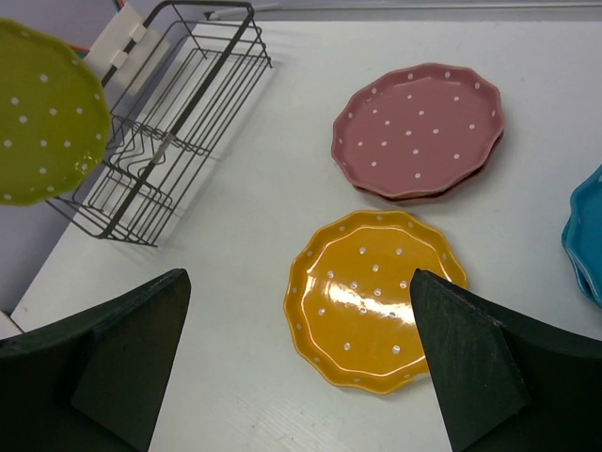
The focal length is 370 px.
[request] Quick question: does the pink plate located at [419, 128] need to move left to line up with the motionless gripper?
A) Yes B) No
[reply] A) Yes
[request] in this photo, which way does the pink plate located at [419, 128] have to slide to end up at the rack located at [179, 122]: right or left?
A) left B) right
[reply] A) left
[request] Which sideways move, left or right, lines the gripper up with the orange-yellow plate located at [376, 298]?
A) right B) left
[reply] A) right
